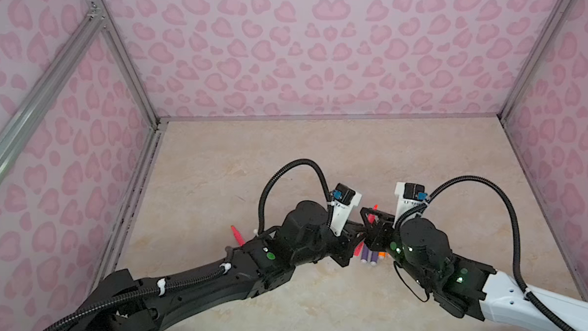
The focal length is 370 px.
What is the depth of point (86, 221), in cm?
92.4
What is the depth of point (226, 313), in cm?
84.4
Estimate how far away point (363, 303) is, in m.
0.856
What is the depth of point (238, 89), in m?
1.182
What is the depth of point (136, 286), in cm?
45.6
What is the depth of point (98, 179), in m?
0.982
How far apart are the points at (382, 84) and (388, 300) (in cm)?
64.4
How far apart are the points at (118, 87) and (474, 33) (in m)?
1.034
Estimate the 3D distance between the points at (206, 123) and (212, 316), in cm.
62.0
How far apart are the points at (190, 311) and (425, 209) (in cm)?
43.0
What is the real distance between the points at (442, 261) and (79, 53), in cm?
86.9
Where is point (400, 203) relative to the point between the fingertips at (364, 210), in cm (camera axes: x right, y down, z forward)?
5.6, -2.9, -8.9
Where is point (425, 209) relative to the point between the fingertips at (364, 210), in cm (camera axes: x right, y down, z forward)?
9.7, -2.0, -10.9
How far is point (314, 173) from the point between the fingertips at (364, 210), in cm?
19.6
